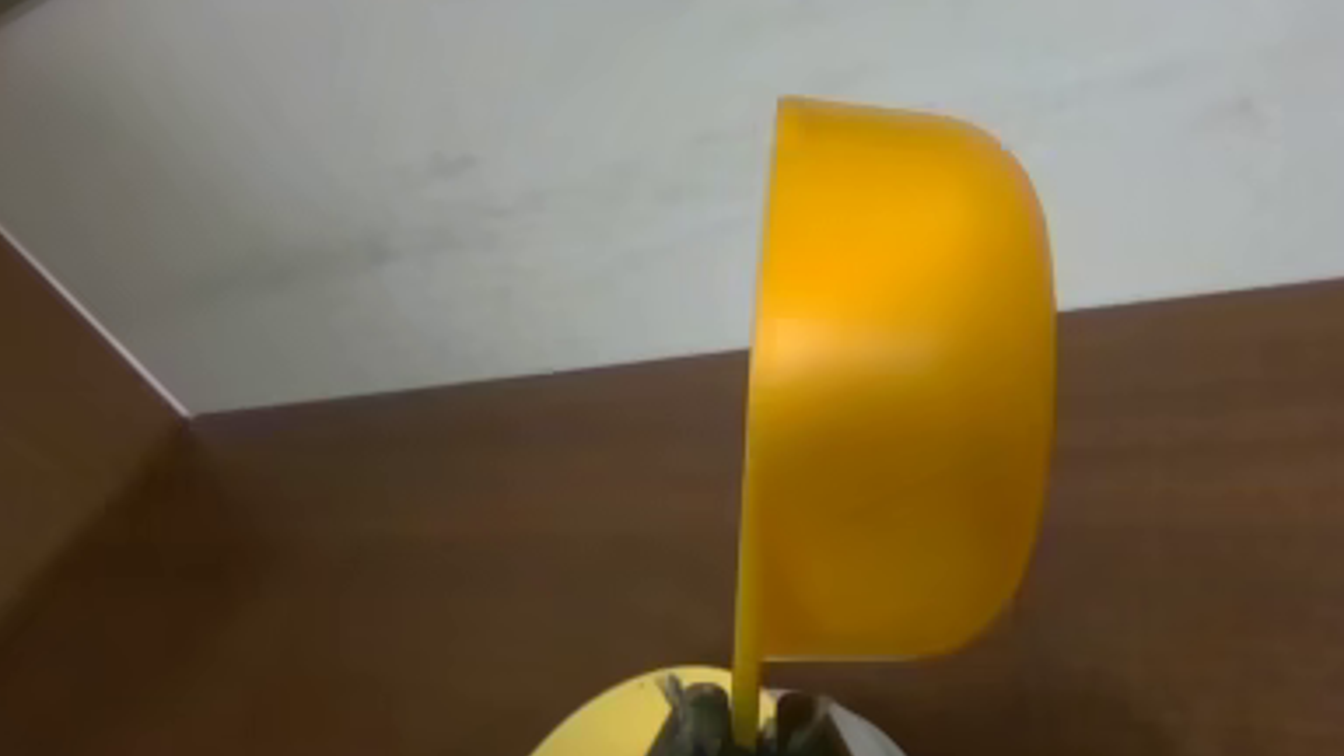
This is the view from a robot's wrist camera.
Please work out how wide the scoop located at (904,309) is.
2.6 centimeters

distance from camera to the scoop located at (904,309)?
[A] 9.4 centimeters [B] 20.4 centimeters
A

Longest visible extent of the scoop located at (904,309)?
[A] 5.0 centimeters [B] 1.5 centimeters [C] 2.7 centimeters
A

